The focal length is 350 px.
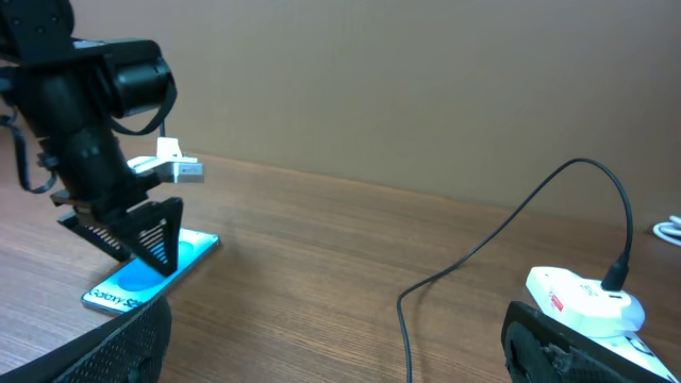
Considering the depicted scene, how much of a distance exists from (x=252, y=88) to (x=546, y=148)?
51.5cm

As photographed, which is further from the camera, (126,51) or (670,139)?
(670,139)

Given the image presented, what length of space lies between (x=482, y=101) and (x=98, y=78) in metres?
0.499

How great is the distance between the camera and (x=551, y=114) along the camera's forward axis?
51.7cm

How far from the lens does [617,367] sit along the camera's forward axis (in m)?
0.060

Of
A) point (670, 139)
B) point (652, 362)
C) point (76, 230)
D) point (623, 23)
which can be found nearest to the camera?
point (652, 362)

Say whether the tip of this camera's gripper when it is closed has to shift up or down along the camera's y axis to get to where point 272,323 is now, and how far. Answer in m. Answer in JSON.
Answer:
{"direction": "down", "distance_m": 0.092}

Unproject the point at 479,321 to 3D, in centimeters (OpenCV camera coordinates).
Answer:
(14.3, 13.2, 34.5)

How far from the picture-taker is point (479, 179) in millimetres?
587

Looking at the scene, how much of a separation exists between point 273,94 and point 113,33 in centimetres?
36.8

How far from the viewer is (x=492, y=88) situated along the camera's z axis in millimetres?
528

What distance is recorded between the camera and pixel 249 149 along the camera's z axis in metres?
0.703

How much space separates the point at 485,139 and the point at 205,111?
0.533m

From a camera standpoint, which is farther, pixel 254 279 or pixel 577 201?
pixel 577 201

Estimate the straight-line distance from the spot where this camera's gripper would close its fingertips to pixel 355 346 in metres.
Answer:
0.240

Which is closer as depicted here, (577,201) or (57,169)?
(57,169)

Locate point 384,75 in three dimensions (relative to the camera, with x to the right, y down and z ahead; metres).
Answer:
(0.078, -0.190, 0.567)

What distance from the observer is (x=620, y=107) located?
1.601 ft

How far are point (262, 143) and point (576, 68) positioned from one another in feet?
1.755

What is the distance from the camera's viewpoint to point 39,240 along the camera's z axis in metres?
0.422

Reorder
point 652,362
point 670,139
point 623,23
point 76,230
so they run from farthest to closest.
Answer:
point 670,139 → point 623,23 → point 76,230 → point 652,362

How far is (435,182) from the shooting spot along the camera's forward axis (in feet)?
2.010

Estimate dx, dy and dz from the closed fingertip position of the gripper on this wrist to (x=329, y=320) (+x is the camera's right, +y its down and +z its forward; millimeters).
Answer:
(-8, 92, 240)

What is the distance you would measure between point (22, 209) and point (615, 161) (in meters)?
0.874

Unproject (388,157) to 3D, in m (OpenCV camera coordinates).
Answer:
(0.093, -0.058, 0.621)

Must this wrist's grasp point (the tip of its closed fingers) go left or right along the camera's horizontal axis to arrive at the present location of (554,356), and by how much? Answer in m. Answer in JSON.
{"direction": "right", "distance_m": 0.047}

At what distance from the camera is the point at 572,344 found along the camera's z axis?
0.069 meters
